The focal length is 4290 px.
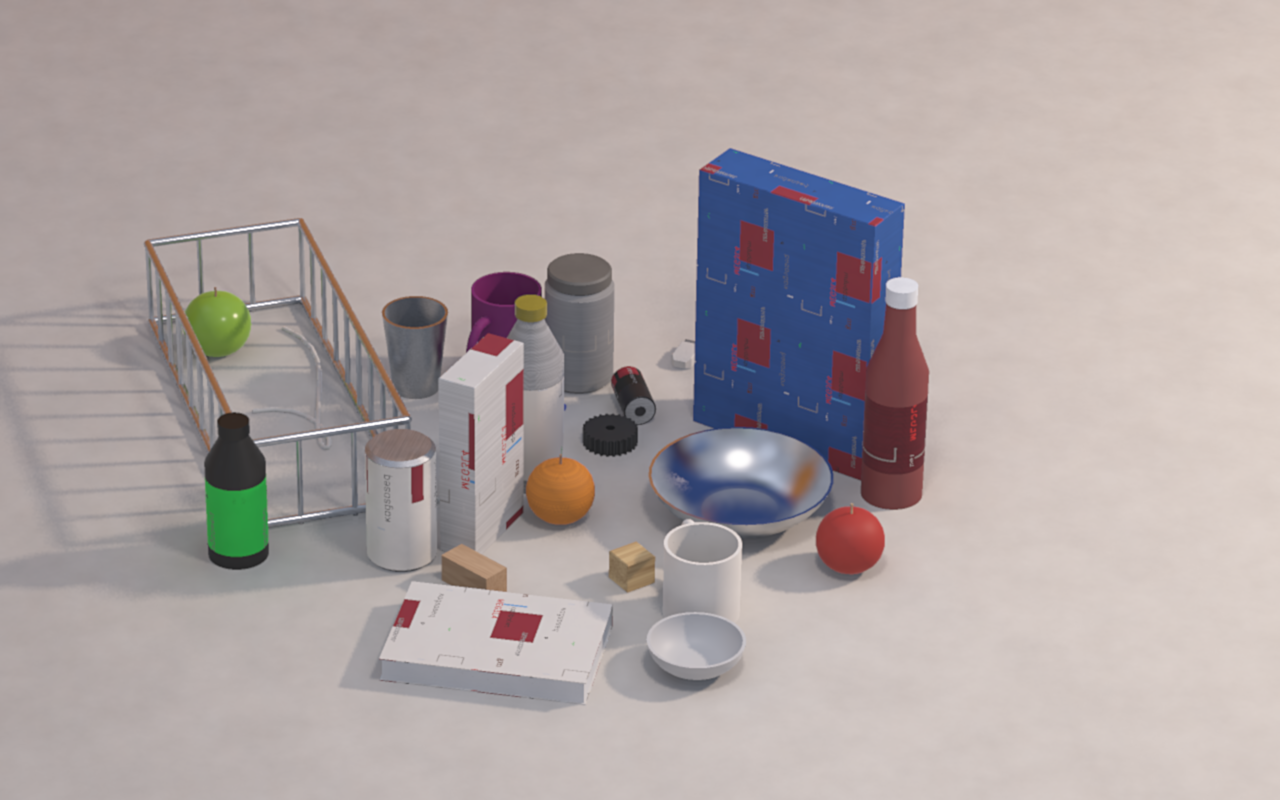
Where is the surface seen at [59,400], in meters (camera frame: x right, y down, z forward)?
(-0.579, 0.001, 4.283)

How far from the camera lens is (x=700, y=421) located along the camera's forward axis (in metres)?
4.260

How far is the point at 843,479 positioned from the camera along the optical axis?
4177 millimetres

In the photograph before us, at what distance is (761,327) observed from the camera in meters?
4.161

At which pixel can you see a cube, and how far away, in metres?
[631,567], 3.987 metres

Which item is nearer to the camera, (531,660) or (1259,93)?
(531,660)

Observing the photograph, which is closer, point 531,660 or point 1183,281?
point 531,660

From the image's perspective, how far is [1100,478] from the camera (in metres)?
4.185

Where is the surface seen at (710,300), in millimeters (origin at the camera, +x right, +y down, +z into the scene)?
(69, -97, 4183)

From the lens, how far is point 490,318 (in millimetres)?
4268

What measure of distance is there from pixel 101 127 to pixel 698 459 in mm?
978

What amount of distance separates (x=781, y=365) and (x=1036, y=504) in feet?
0.921

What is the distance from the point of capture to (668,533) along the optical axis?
155.49 inches

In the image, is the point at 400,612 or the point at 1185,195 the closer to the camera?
the point at 400,612

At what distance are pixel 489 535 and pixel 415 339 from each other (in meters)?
0.281

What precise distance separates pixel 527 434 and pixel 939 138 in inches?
34.53

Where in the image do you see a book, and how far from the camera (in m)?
(497, 643), 3.883 m

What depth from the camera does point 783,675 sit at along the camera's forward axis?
3888 millimetres

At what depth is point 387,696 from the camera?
3.851 meters
